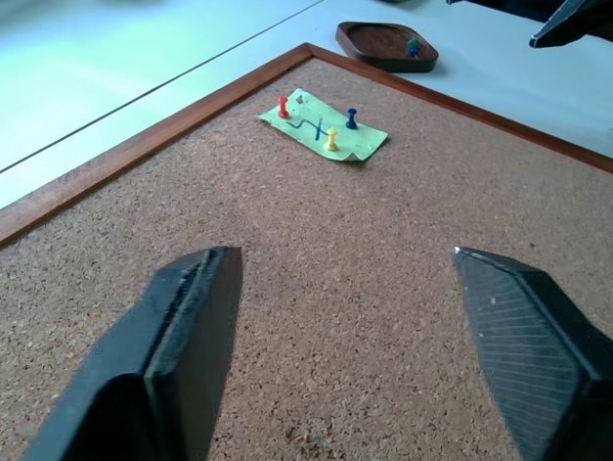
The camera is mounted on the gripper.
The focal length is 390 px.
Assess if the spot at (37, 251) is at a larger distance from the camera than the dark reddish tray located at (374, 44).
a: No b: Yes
a
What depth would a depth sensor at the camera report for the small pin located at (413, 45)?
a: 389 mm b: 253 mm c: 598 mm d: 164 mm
a
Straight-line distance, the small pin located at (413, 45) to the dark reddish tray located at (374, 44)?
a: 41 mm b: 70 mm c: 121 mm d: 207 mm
a
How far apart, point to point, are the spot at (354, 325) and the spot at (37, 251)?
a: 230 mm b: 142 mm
b
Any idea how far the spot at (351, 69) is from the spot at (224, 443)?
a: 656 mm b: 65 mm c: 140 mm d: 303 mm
d
